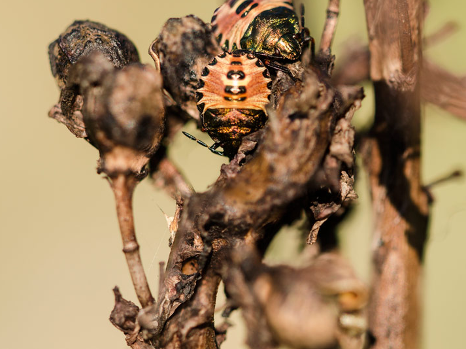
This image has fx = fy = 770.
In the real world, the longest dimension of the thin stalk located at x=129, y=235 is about 0.01 m.
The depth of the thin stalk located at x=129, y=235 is 0.06 m.
